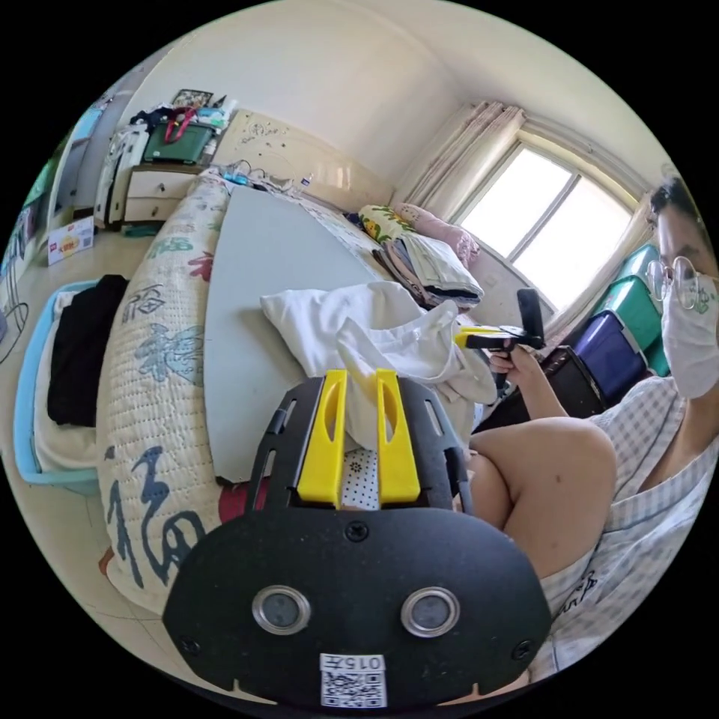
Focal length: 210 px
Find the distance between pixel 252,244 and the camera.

Looks like 0.352 m.

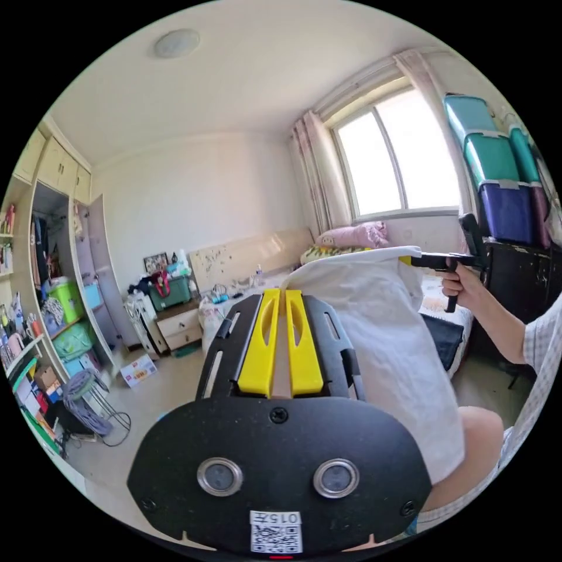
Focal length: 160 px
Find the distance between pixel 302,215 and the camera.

Looks like 2.633 m.

